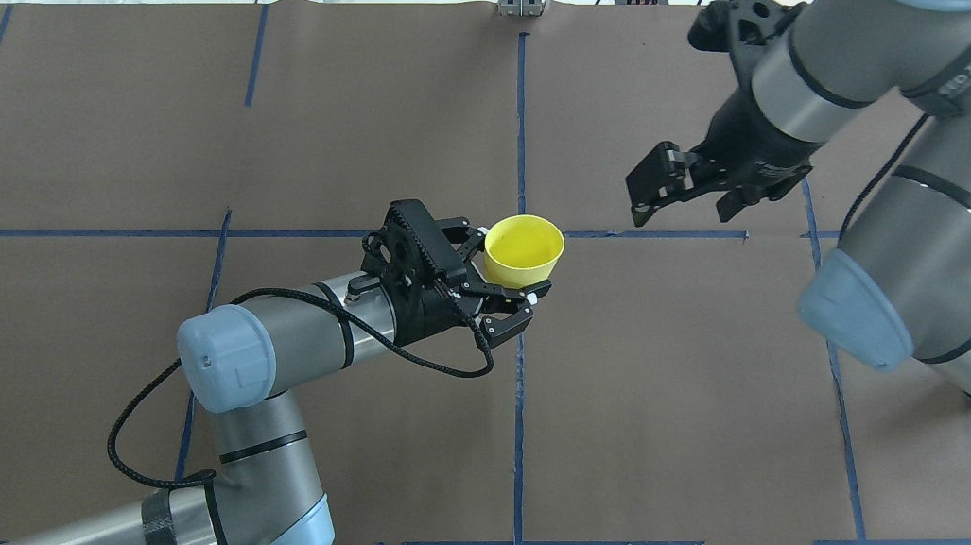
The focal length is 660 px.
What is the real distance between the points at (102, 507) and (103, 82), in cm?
62.1
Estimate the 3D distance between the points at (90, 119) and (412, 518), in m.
0.744
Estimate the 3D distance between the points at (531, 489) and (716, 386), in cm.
26.1
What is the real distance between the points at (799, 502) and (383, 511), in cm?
48.7
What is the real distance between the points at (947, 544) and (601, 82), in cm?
75.2
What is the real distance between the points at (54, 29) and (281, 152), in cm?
44.4
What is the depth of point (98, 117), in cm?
95.9
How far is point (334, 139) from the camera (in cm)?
94.7
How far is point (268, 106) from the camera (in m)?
0.970
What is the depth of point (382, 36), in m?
1.021
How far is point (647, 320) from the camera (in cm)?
85.4
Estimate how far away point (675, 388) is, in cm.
82.3
